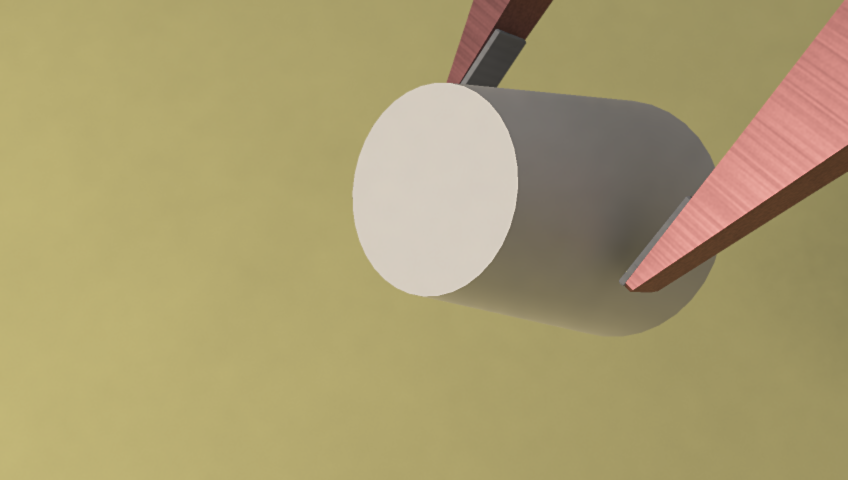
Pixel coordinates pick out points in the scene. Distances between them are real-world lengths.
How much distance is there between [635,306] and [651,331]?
163mm

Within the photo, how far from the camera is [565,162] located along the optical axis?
8.18 inches

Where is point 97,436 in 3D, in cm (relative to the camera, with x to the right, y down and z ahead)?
(-13.6, 8.2, 39.4)

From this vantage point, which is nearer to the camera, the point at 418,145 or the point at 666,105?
the point at 418,145

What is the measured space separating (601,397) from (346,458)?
10.7 centimetres

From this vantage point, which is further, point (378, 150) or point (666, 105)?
point (666, 105)

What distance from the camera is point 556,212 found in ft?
0.672

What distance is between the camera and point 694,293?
0.833 feet

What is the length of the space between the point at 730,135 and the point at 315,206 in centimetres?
19.8

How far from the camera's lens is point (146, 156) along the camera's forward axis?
46.4 centimetres

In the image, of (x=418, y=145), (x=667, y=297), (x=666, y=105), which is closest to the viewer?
(x=418, y=145)

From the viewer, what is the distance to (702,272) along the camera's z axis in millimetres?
250

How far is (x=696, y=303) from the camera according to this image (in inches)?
15.95

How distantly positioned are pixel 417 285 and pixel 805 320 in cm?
24.8

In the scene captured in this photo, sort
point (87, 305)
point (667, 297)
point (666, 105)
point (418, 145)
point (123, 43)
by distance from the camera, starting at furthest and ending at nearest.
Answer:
1. point (123, 43)
2. point (666, 105)
3. point (87, 305)
4. point (667, 297)
5. point (418, 145)

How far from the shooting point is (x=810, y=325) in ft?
1.302

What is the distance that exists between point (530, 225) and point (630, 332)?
77mm

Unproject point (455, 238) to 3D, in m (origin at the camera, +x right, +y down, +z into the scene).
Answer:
(0.007, 0.000, 0.205)

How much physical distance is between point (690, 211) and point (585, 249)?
0.081ft

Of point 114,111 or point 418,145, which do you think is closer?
point 418,145

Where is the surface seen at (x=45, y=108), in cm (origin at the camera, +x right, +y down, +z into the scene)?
(-19.3, -6.7, 48.3)

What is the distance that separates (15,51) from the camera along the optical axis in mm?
504

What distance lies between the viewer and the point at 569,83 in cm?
46.9
